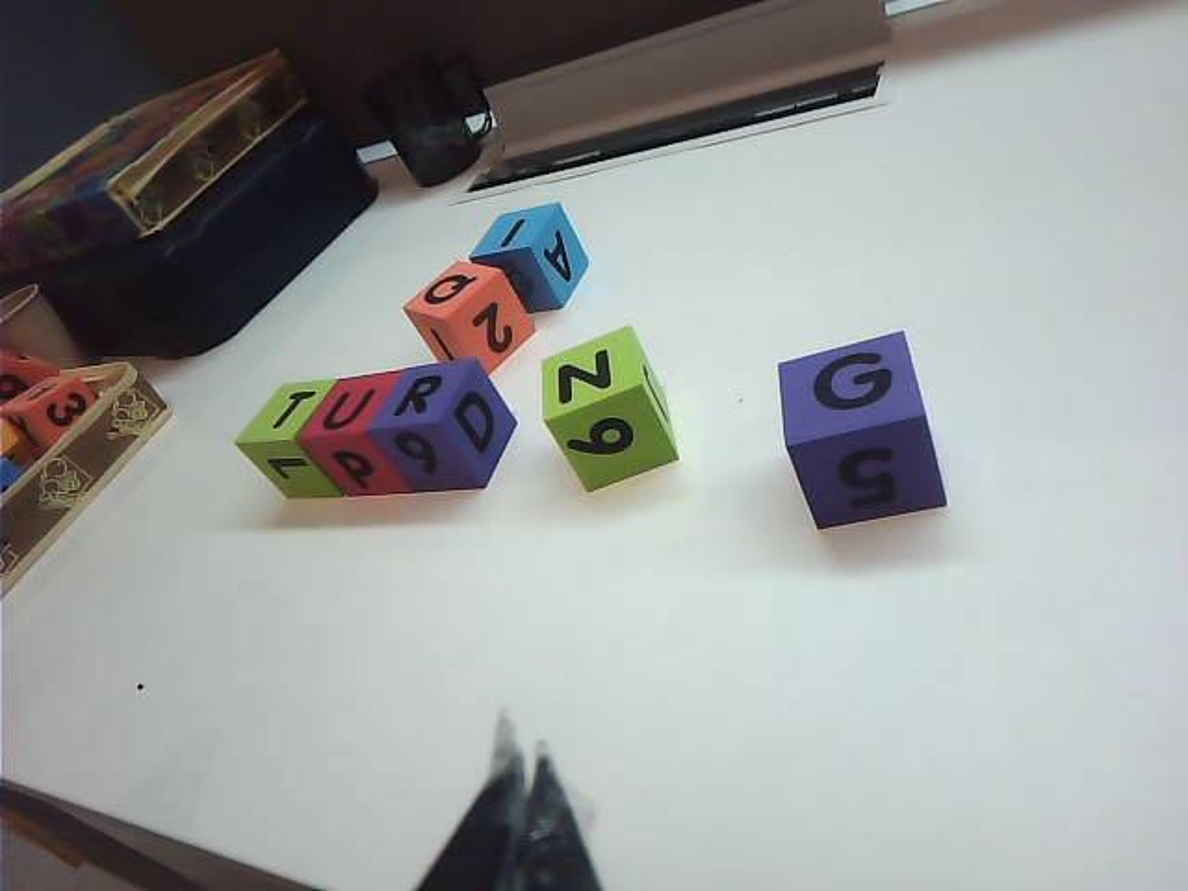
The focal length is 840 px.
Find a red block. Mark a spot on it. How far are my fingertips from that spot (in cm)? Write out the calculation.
Where the fingertips would meet: pixel (525, 770), depth ≈ 9.6 cm
Red block: pixel (336, 440), depth ≈ 46.2 cm
Forward = object depth − fingertip depth = 46.2 − 9.6 = 36.6 cm
Right of the fingertips ≈ -13.7 cm
Down from the fingertips ≈ -3.8 cm
Total distance = √(forward² + right² + down²) = √(36.6² + (-13.7)² + (-3.8)²) = 39.3 cm
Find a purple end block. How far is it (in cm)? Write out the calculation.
Location: (856, 422)
Edge pixels: (836, 350), (877, 517)
Apparent size = √((877 − 836)² + (517 − 350)²) = 172 px
Actual size ≈ 6.9 cm
Distance = focal length × actual size / apparent size = 840 × 6.9 / 172 = 33.7 cm
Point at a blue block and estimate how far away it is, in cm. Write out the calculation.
Location: (533, 245)
Edge pixels: (498, 217), (575, 284)
Apparent size = √((575 − 498)² + (284 − 217)²) = 102 px
Actual size ≈ 7.0 cm
Distance = focal length × actual size / apparent size = 840 × 7.0 / 102 = 57.6 cm
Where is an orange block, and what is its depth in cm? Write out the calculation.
Location: (468, 314)
Edge pixels: (438, 278), (506, 357)
Apparent size = √((506 − 438)² + (357 − 278)²) = 104 px
Actual size ≈ 6.7 cm
Distance = focal length × actual size / apparent size = 840 × 6.7 / 104 = 54.1 cm
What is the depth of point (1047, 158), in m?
0.463
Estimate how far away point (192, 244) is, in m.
0.724
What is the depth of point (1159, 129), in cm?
44.2
